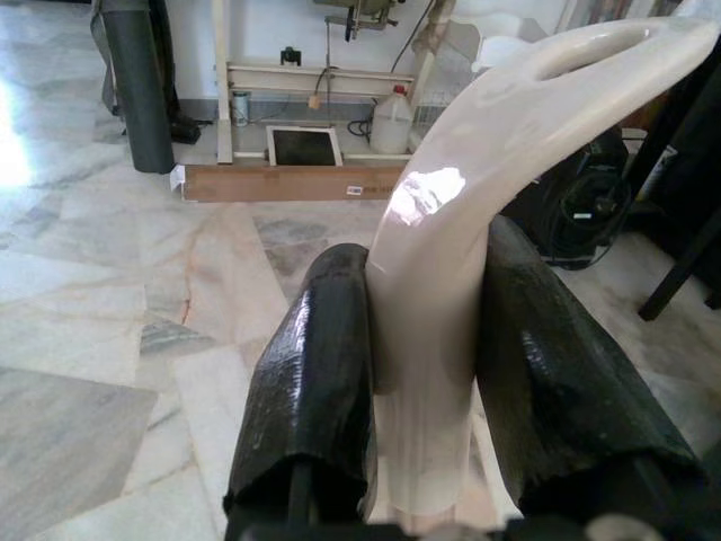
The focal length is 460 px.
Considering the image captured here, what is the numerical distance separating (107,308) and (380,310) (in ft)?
3.630

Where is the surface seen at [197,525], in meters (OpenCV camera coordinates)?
(-0.260, 0.418, 0.722)

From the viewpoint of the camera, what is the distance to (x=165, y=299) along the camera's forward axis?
3.477ft

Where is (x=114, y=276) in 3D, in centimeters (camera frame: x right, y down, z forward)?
(-59.2, 3.2, 109.0)

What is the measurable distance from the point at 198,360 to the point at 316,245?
478 mm

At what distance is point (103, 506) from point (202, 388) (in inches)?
9.62

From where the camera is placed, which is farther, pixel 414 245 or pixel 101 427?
pixel 101 427

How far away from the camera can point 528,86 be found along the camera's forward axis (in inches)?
2.51

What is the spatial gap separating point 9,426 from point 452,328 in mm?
1002

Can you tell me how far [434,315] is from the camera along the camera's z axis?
7.1cm

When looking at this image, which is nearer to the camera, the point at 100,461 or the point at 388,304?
the point at 388,304

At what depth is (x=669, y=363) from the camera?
112.2cm

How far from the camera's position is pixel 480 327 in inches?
3.05

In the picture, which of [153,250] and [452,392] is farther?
[153,250]

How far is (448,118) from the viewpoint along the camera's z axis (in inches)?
2.78

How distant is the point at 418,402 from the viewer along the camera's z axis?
8.7 cm

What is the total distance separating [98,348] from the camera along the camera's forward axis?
36.78 inches

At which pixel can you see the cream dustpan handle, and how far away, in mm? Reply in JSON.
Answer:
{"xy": [451, 283], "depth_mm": 68}
